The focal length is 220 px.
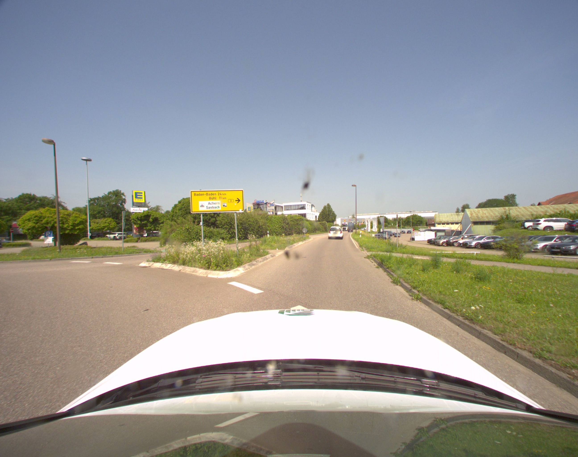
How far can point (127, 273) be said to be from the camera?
8.24 m

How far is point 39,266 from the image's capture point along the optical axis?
434 inches

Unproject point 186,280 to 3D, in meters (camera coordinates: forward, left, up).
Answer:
(6.66, 3.30, -1.61)

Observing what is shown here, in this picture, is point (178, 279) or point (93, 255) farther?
point (93, 255)

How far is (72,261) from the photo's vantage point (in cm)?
1256

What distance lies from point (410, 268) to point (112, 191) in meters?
102

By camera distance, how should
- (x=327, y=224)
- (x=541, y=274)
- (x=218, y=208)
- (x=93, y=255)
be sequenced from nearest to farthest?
(x=541, y=274), (x=218, y=208), (x=93, y=255), (x=327, y=224)

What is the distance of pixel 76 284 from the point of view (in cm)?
643

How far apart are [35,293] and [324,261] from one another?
899cm

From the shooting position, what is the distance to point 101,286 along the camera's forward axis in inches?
239

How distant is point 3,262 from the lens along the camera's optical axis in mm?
13275

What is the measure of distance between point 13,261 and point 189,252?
13.0 m

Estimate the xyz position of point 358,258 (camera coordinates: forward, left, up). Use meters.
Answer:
(10.38, -3.13, -1.46)

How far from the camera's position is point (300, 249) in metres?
14.6

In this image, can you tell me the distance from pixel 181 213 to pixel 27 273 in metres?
15.2

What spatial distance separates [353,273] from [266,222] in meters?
25.1

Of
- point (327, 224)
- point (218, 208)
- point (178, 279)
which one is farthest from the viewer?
point (327, 224)

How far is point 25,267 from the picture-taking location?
1076cm

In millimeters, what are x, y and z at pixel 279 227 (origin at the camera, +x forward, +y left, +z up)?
(34368, 2209, 19)

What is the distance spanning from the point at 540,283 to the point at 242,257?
9.64m

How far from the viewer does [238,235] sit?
25078mm

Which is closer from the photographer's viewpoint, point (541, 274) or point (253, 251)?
point (541, 274)
